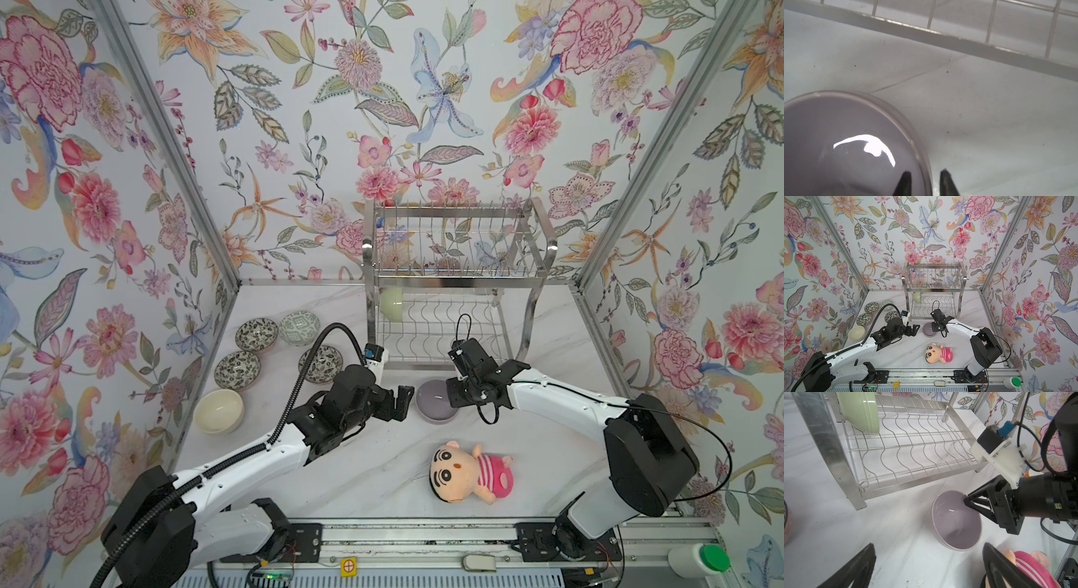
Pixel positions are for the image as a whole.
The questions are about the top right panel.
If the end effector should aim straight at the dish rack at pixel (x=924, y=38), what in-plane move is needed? 0.2 cm right, 5.4 cm up
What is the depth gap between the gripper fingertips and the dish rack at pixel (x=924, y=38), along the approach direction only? 9.1 cm
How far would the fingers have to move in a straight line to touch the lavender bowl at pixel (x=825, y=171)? 9.2 cm
